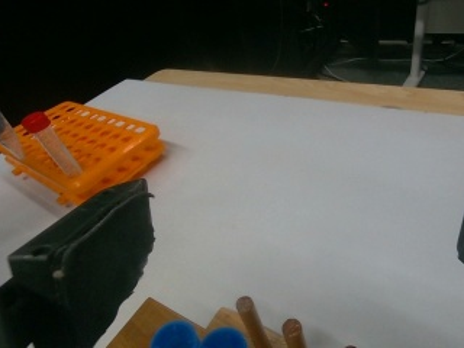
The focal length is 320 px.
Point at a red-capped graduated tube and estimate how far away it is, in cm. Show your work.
Pixel: (36, 122)
Edge pixels: (29, 114), (80, 173)
Apparent span = sqrt((80 - 29)^2 + (173 - 114)^2) = 78 px
Actual span ≈ 7.4 cm
Depth = focal length * actual span / apparent span = 320 * 7.4 / 78 = 30.4 cm
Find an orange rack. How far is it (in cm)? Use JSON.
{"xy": [113, 142], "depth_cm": 37.6}
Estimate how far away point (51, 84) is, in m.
1.07
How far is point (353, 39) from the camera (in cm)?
190.1
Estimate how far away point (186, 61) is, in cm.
164.5
